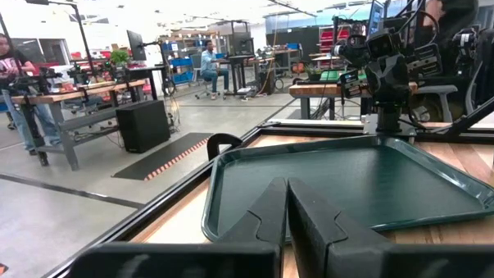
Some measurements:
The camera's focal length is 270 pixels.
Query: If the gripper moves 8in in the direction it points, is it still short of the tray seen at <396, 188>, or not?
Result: yes
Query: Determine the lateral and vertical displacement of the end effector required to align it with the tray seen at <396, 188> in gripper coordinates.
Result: right: 8.8in and down: 7.0in
